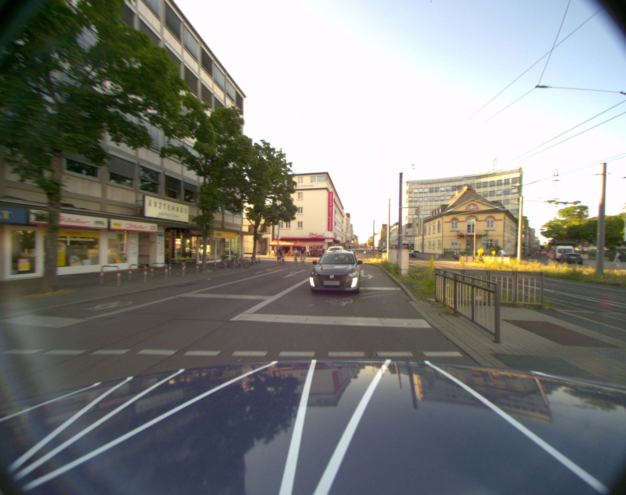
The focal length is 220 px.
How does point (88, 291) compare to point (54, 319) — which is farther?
point (88, 291)

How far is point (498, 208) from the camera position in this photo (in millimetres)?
40445

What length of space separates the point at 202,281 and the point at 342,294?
7564 mm

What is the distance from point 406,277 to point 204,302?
30.6ft

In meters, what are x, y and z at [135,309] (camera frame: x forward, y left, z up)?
(6.40, 5.20, -1.73)

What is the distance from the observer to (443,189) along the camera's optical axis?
7857 cm

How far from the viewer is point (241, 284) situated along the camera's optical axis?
1078cm

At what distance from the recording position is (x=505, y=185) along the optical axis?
6891 cm

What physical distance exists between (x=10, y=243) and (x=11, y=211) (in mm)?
2112

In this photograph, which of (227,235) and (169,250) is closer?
(169,250)

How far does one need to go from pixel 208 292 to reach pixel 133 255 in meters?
8.80

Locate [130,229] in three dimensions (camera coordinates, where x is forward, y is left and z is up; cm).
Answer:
(1211, 1014, 110)

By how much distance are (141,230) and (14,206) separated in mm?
4978

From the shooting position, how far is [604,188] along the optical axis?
12.3m

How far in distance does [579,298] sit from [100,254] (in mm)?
21688

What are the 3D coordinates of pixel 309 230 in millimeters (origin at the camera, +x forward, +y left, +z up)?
(42350, 828, 3680)

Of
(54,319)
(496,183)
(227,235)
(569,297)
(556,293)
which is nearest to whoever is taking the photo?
(54,319)

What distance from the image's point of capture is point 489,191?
71.5 metres

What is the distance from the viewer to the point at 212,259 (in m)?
21.9

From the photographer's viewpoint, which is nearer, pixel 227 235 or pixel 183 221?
pixel 183 221

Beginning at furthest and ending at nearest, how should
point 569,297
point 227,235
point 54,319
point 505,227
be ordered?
point 505,227 > point 227,235 > point 569,297 > point 54,319

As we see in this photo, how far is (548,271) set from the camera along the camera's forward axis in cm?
1474

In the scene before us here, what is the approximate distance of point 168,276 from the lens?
485 inches
